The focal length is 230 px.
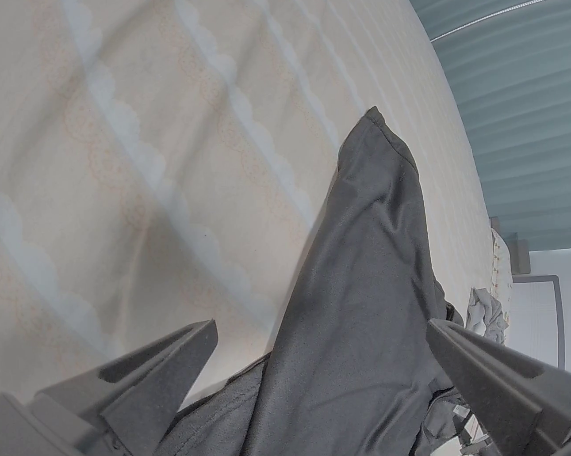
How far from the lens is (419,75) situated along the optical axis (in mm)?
442

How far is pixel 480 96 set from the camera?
909mm

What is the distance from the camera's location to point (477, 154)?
1.13 m

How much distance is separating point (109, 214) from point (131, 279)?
0.109 ft

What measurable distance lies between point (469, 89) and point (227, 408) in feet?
5.40

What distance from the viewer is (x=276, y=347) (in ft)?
0.47

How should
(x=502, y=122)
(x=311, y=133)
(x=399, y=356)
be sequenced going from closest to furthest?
(x=311, y=133) → (x=399, y=356) → (x=502, y=122)

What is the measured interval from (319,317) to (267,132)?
141 millimetres

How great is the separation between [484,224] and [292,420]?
1187mm

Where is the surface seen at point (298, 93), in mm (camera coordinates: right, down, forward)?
(9, -116, 178)

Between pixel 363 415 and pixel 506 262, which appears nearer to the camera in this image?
pixel 363 415

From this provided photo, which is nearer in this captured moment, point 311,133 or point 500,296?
point 311,133

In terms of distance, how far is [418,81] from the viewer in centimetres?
42.0

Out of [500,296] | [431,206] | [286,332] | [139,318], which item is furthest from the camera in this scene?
[500,296]

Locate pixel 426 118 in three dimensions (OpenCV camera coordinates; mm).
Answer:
(302, -239, 405)

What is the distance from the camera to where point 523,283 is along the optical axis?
104.5cm

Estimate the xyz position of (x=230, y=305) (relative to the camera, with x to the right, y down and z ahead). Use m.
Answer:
(-0.033, 0.047, 0.135)

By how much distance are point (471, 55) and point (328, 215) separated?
1.51 meters

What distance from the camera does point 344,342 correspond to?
0.18 m

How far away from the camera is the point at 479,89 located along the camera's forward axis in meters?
0.89

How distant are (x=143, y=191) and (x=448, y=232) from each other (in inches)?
20.28

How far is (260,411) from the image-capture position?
12.6 centimetres
